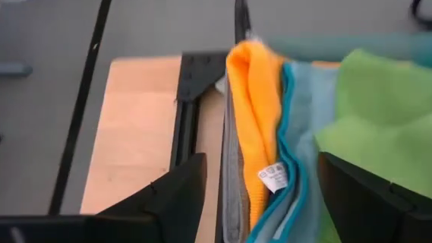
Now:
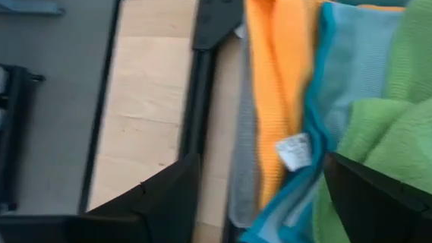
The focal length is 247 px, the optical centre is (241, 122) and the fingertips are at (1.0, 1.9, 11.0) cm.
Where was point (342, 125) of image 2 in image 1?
[309, 154]
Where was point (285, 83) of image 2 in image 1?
[261, 124]
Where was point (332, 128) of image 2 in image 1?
[301, 157]
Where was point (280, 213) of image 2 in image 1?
[268, 230]
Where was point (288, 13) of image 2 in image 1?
[259, 73]
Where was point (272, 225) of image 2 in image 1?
[261, 242]
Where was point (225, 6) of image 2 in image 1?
[205, 65]
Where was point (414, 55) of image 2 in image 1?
[353, 100]
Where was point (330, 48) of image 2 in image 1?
[293, 97]
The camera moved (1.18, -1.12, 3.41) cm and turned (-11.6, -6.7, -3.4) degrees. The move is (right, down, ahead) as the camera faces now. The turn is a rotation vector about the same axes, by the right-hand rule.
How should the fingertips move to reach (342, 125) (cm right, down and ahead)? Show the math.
Match in image 1: (309, 154)
Lens distortion: small
Without the rotation = (309, 154) rotated by (11.6, 6.7, 3.4) degrees = (340, 109)
Parallax in y = 109 - 125 = -16 px
Pixels from centre = 109 - 122 = -13 px
Depth = (focal length · move down - pixels from centre · move ahead) / parallax = (247 · (-1.12) - (-13) · 3.41) / (-16) = (-276.64 - (-44.33)) / (-16) = -232.31 / (-16) = 14.5 cm
Right of the camera = (x - centre x) · depth / focal length = (342 - 241) · 14.5 / 247 = 5.9 cm
Down from the camera = (y - centre y) · depth / focal length = (125 - 122) · 14.5 / 247 = 0.2 cm
Offset = (right, down, depth) - fingertips = (5.9, 0.2, 14.5) - (1.0, 1.9, 11.0) = (4.9, -1.7, 3.5) cm
Between the fingers? no
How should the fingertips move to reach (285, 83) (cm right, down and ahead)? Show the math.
Match in image 1: (261, 124)
Lens distortion: small
Without the rotation = (261, 124) rotated by (11.6, 6.7, 3.4) degrees = (293, 75)
Parallax in x = 293 - 285 = 8 px, too small to triangulate
Estimated depth ≈ 14.9 cm
Right of the camera = (x - centre x) · depth / focal length = (285 - 241) · 14.9 / 247 = 2.7 cm
Down from the camera = (y - centre y) · depth / focal length = (83 - 122) · 14.9 / 247 = -2.4 cm
Offset = (right, down, depth) - fingertips = (2.7, -2.4, 14.9) - (1.0, 1.9, 11.0) = (1.7, -4.3, 3.9) cm
Between the fingers? no
